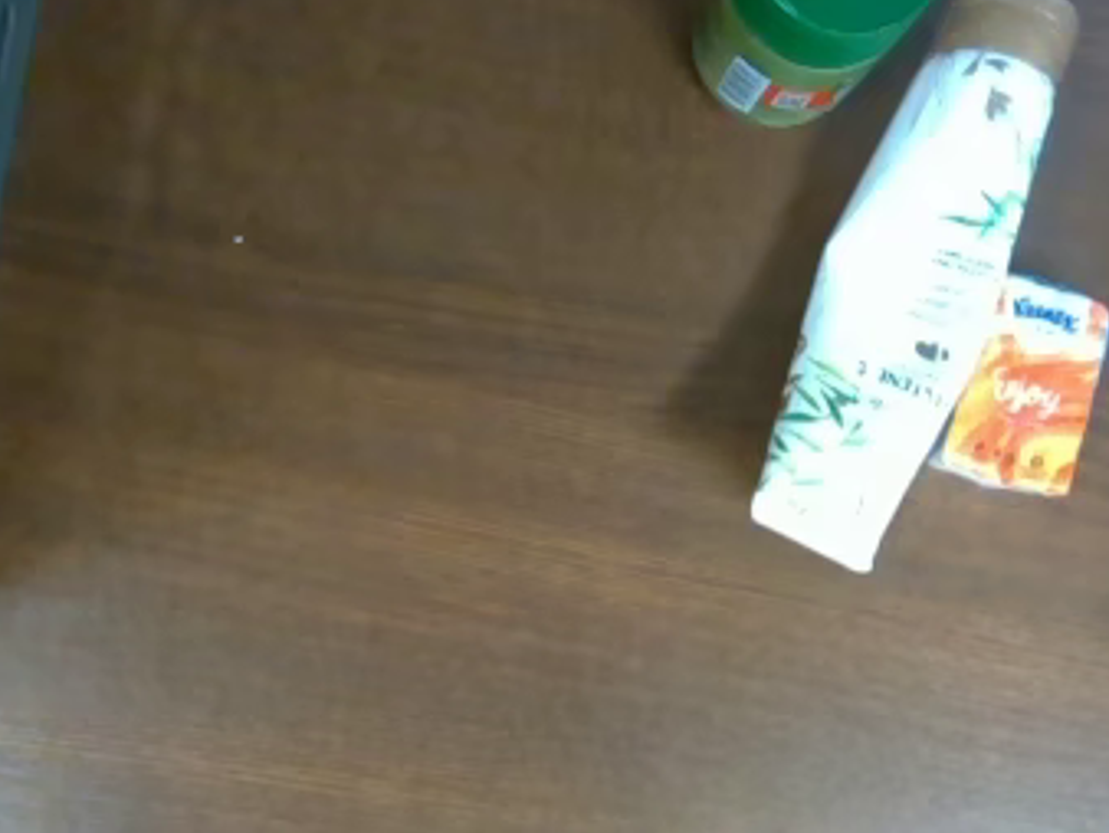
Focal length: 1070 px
[request] How far into the scene is the orange box, counting from the camera? Round it.
[reply] 40 centimeters
[request] how long the orange box in real life
Round it.
[reply] 8 centimeters
[request] i need the depth for the tube
Round it.
[reply] 38 centimeters
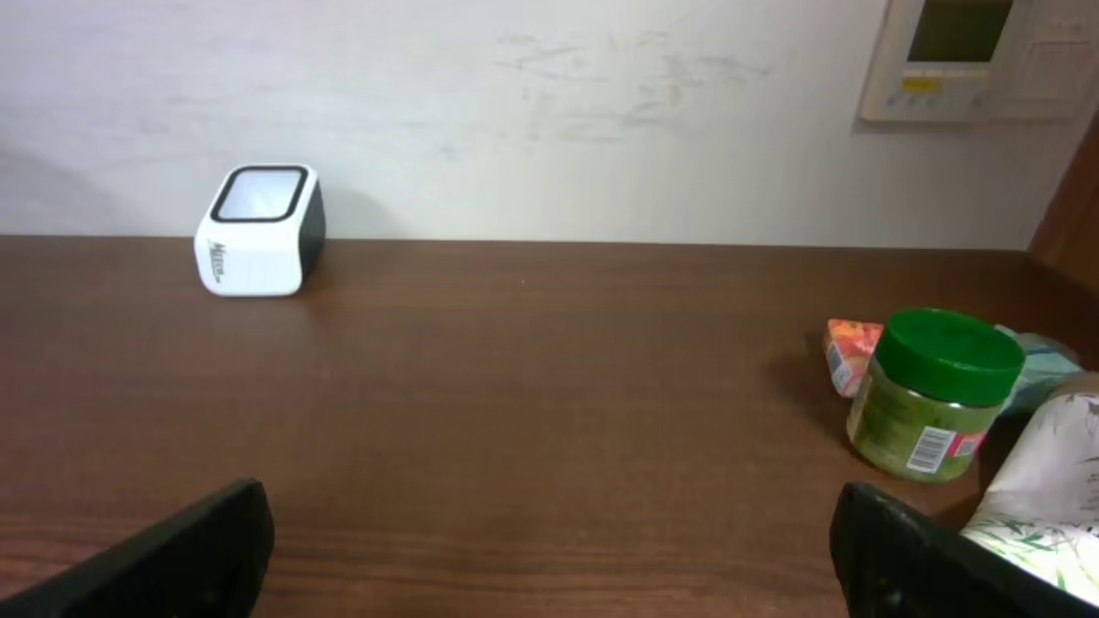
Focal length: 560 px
[request] How far into the scene is the green-lidded jar, counting from the camera? Round it.
[reply] 29 centimeters
[request] how long the green-lidded jar in real life
Round it.
[reply] 10 centimeters
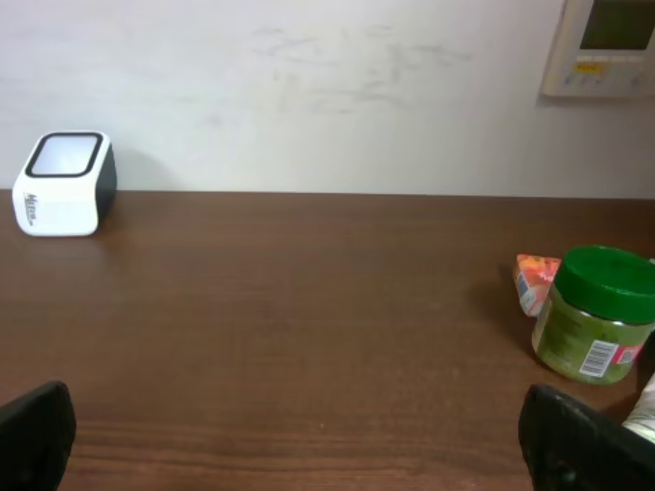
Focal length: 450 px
[request] How far into the scene is the green-lidded jar, counting from the camera? Round it.
[reply] 28 centimeters
